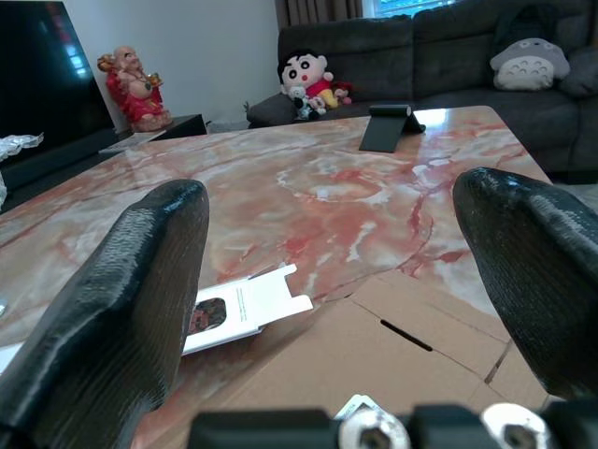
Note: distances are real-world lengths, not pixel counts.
Measured point to point, the point at (x=184, y=284) and the point at (x=309, y=197) are 41.1 cm apart.
By my estimate, the point at (x=19, y=366) is 5.1 cm from the camera.
The point at (x=233, y=370) has a depth from the camera of 25.6 cm.
Measured from the camera, the point at (x=531, y=229) is 6.8 cm away.
